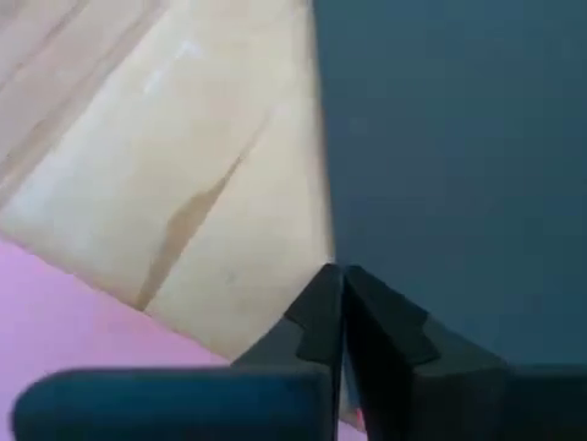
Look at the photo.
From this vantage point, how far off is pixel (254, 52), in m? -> Around 0.122 m.
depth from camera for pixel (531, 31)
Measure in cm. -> It's about 13.9 cm away.
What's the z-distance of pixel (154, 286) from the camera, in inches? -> Somewhere near 4.1 in.
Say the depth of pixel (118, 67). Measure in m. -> 0.113 m.
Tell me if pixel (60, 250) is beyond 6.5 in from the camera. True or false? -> False.
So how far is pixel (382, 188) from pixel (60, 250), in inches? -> I get 3.5 in.
